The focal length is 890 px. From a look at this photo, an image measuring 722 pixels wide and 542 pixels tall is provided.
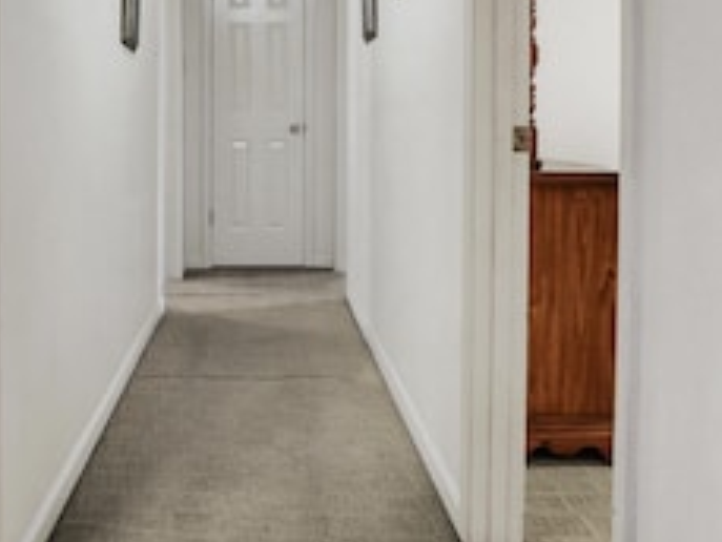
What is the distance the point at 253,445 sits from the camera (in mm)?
2685

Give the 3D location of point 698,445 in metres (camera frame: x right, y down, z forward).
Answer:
(0.35, 0.18, 1.04)

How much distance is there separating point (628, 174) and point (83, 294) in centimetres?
170

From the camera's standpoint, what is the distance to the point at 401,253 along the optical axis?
9.89 ft

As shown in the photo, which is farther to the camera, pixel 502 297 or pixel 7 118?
pixel 502 297

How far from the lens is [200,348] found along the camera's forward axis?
12.4 feet

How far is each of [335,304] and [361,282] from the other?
0.62 m

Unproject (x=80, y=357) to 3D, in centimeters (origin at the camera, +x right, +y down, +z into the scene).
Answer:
(-77, 23, 241)

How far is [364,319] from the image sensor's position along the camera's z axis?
4091mm

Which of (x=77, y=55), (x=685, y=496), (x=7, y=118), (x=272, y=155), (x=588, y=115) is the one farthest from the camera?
(x=272, y=155)

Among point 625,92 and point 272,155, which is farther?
point 272,155

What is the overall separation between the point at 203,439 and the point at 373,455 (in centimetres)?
51

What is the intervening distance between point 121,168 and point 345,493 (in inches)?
55.8

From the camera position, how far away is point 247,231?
5939mm

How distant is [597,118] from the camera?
14.7ft

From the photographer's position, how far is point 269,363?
11.8ft

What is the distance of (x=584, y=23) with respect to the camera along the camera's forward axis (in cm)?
440

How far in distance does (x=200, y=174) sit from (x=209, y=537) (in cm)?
396

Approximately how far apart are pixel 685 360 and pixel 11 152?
4.11 ft

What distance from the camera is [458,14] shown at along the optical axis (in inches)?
81.6

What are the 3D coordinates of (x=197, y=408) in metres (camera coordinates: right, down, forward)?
(-0.56, 0.44, 3.01)

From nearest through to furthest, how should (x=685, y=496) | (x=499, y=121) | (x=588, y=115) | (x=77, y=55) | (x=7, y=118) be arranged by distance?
(x=685, y=496) < (x=7, y=118) < (x=499, y=121) < (x=77, y=55) < (x=588, y=115)
